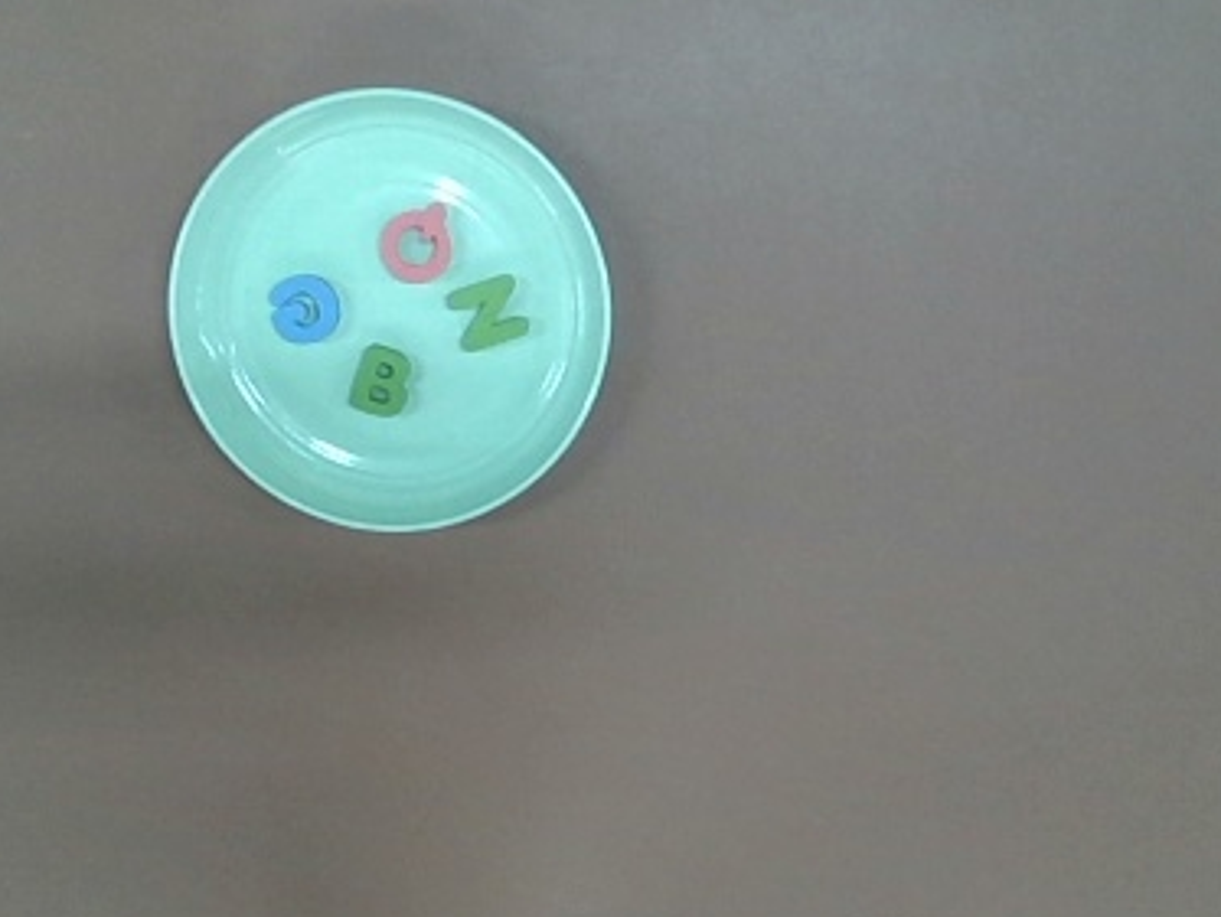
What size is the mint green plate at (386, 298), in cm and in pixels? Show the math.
Physical size ~ 19.8 cm
Edge pixels: (390, 89), (390, 530)
Size in pixels = 530 - 89 = 441 px
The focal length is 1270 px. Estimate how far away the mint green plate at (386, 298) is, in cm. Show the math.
Distance = focal length * physical size / size in pixels = 1270 * 19.8 / 441 = 57.0 cm
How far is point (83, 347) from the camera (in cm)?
59.4
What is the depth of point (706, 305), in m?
0.592
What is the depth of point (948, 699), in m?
0.641
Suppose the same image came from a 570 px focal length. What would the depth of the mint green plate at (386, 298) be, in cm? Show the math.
Distance = focal length * physical size / size in pixels = 570 * 19.8 / 441 = 25.6 cm
